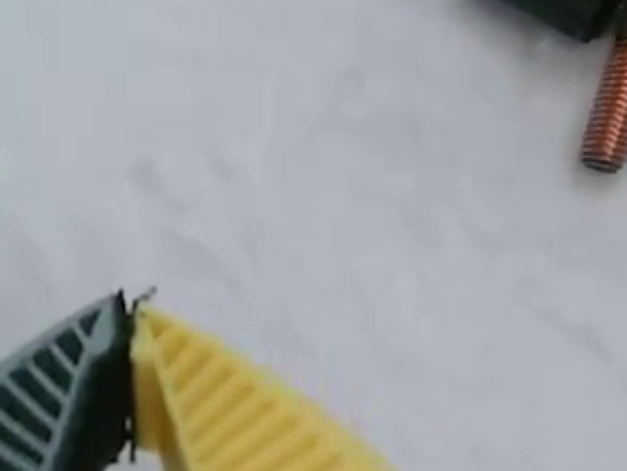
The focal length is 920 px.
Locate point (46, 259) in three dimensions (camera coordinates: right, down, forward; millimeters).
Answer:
(-80, 7, 270)

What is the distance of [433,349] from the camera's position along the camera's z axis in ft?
0.722

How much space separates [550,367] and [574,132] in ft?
0.173

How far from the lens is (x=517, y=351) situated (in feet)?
0.700

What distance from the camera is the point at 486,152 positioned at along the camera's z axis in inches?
8.77

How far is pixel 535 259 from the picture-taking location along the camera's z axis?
0.706 feet

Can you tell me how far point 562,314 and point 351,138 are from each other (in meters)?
0.065

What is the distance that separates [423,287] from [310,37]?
0.241ft

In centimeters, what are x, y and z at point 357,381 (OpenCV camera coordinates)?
(1.0, 3.5, 22.6)

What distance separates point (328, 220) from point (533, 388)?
0.061m

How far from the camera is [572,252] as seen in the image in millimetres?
212

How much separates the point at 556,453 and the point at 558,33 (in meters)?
0.094

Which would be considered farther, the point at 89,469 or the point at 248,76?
the point at 248,76

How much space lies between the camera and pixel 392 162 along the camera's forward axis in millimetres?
231

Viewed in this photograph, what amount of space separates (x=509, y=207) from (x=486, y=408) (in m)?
0.045

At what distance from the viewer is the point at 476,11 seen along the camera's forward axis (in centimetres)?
23.1

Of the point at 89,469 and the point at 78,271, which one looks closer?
the point at 89,469

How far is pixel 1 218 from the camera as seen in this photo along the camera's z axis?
0.281 m

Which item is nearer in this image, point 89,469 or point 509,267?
point 89,469

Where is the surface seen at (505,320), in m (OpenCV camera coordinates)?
(0.042, 0.019, 0.215)

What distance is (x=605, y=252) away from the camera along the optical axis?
210mm
